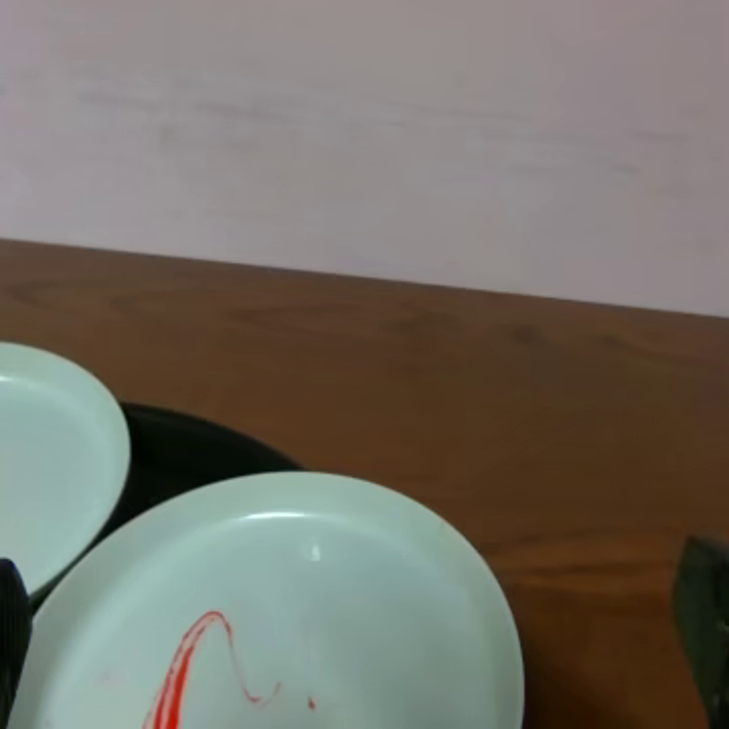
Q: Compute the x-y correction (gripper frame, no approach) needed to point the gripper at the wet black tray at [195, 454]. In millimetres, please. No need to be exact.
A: 75 mm left, then 124 mm down.
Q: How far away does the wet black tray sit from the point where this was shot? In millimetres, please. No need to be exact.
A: Roughly 359 mm.
